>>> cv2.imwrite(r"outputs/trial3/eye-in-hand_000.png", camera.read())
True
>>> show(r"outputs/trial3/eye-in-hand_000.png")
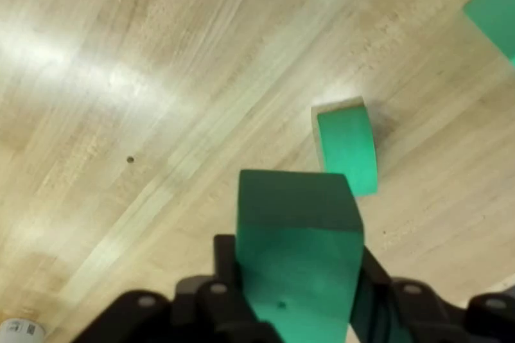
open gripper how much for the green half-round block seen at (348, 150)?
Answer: Around 3.9cm.
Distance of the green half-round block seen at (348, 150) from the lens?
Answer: Around 35.1cm.
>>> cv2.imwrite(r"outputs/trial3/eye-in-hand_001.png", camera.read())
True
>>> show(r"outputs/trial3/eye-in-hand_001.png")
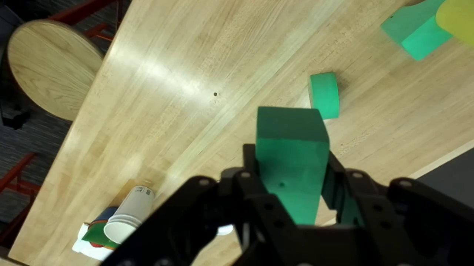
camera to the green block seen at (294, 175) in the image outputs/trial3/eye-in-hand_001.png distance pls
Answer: Around 14.7cm.
